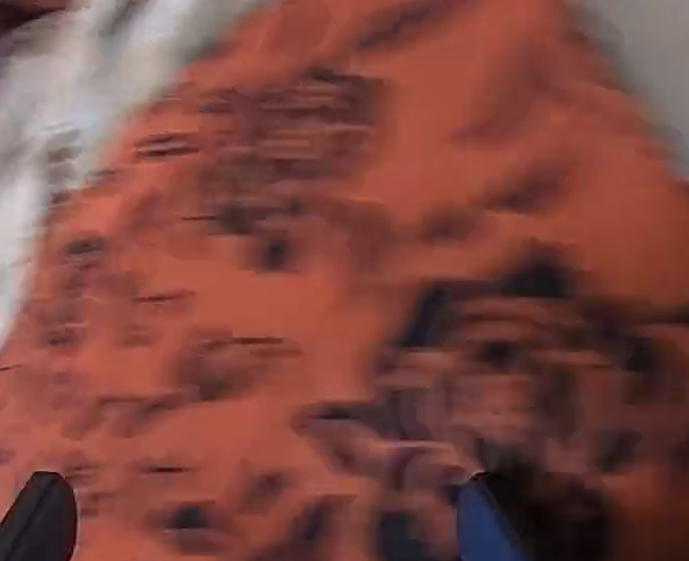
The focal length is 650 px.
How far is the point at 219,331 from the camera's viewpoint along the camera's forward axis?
0.192 meters

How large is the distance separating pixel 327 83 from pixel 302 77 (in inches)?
0.64

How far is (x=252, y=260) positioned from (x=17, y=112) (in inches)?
22.42

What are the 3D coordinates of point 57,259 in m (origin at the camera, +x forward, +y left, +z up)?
(0.334, 0.159, 0.013)

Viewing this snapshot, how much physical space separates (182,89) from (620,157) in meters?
0.207

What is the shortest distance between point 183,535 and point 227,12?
262 millimetres

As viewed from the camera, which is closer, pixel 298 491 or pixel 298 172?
pixel 298 491

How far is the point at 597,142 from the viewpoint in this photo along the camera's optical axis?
12.1 cm

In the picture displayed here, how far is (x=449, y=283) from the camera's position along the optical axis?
0.447ft

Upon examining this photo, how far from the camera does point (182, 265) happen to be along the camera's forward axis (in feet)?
0.728

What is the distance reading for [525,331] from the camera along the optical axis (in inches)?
4.72

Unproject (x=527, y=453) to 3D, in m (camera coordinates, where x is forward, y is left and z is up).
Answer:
(0.112, -0.034, -0.031)

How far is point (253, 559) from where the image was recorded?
0.148m

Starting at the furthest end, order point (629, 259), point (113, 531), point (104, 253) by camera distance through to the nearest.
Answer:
point (104, 253), point (113, 531), point (629, 259)

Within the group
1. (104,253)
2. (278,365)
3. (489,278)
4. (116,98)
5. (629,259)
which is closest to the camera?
(629,259)

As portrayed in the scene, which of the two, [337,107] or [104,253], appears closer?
[337,107]

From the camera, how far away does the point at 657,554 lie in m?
0.092

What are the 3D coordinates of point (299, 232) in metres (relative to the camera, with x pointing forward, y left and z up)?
(0.179, 0.012, 0.013)

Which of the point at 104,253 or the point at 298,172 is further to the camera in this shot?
the point at 104,253

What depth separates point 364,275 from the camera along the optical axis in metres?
0.156

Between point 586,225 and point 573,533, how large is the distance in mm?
56

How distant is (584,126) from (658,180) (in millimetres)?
21

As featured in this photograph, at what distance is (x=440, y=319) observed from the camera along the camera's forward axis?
5.32 inches
